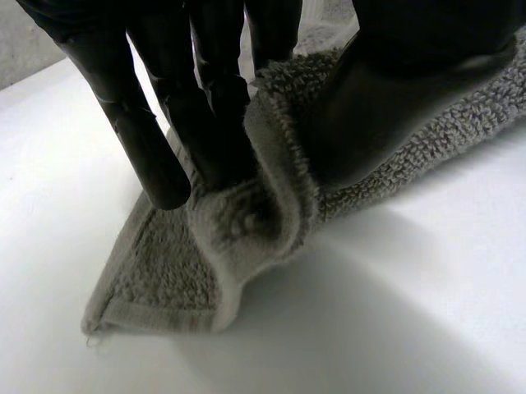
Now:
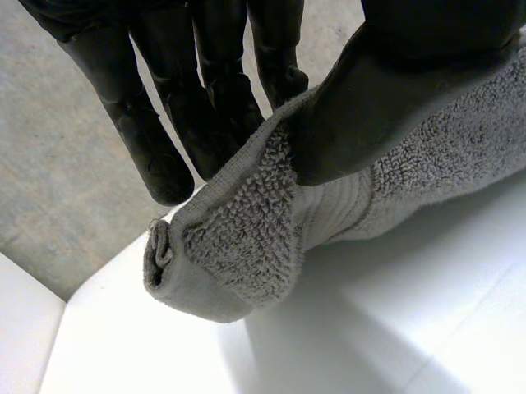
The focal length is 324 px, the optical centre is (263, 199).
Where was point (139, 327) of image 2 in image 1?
out of view
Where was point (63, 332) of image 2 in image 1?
out of view
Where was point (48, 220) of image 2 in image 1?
out of view
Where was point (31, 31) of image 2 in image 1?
out of view
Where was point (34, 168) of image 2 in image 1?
out of view
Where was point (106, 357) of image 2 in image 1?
out of view
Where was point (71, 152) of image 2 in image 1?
out of view
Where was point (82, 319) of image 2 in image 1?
out of view
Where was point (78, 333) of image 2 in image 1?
out of view
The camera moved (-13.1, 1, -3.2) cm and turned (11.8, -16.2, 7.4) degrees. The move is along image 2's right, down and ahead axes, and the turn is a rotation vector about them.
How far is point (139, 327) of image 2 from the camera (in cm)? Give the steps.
Same point in image 1: out of view, so can't triangulate
Depth ≈ 36.0 cm
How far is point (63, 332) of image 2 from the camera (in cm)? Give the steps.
Same point in image 1: out of view, so can't triangulate
Depth ≈ 47.9 cm
